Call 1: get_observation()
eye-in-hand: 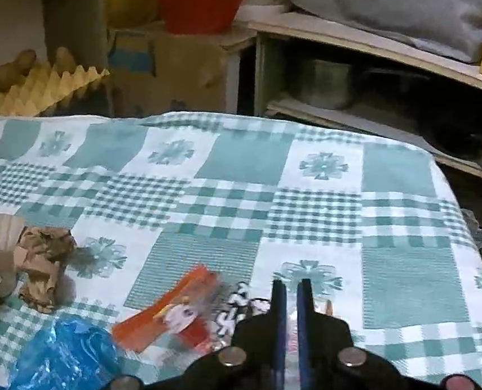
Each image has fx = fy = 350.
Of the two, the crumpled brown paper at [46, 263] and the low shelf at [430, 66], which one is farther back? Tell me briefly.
Farther: the low shelf
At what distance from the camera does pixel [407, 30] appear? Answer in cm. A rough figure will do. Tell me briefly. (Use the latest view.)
62 cm or so.
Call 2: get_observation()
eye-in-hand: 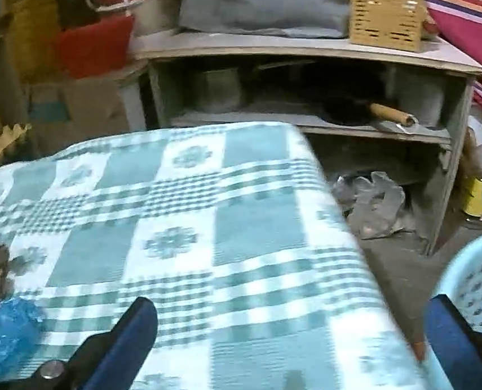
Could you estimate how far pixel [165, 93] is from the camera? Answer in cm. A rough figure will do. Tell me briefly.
Estimated at 85 cm.
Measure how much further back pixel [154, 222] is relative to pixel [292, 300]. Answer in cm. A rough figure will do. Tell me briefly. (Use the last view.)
I'd say 10 cm.
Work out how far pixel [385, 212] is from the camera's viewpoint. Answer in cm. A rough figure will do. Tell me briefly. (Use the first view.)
Close to 29 cm.
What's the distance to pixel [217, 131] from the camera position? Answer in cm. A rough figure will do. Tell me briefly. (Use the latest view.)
47 cm.
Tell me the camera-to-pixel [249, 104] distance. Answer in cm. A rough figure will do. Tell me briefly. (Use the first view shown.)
That's 82 cm.
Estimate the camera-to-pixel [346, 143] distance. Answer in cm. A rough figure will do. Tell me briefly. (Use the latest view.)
Somewhere near 99 cm.
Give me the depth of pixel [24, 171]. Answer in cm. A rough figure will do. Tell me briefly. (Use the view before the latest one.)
Roughly 35 cm from the viewpoint.
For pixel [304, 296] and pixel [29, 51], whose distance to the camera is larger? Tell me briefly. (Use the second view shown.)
Pixel [29, 51] is farther.
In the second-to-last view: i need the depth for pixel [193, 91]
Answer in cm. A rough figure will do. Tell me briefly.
It's roughly 68 cm from the lens.
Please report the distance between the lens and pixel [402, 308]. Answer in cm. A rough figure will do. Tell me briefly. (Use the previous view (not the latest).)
I'd estimate 21 cm.
